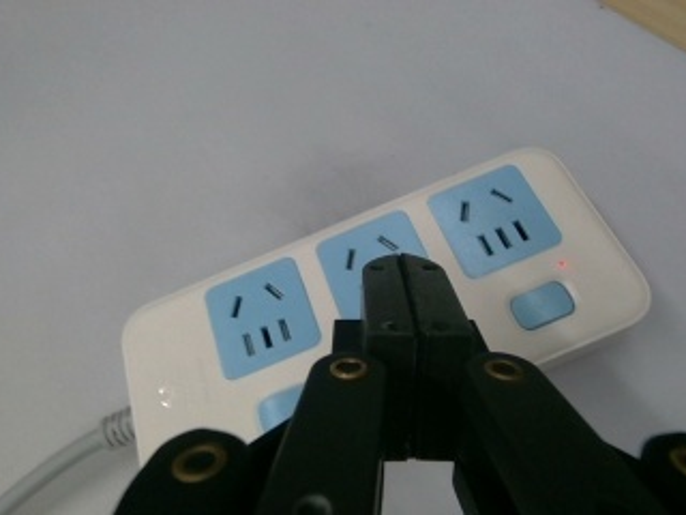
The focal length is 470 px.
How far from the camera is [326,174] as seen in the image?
0.686 ft

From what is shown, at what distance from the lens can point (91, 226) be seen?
223mm

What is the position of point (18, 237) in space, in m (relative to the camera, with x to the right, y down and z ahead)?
(-0.159, -0.010, 0.229)

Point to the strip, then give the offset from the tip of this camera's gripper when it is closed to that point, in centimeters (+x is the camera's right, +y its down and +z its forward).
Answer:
(273, 322), offset (-3.4, 1.3, 4.2)

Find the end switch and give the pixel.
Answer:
[543, 301]

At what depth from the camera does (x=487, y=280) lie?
149 mm

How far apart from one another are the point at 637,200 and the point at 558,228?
2.15 inches

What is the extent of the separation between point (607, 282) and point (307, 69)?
172 mm

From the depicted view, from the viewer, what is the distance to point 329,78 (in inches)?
9.13

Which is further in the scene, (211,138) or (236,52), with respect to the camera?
(236,52)

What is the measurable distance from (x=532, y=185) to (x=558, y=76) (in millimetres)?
81

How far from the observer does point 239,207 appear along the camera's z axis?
211 millimetres

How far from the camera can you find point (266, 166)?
8.56 inches

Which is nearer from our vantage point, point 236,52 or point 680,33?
point 680,33

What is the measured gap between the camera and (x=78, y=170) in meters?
0.24

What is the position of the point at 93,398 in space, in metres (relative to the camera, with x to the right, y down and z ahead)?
(-0.100, 0.056, 0.187)

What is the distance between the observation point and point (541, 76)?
0.686ft

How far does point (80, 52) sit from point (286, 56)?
133mm

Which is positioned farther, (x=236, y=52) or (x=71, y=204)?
(x=236, y=52)
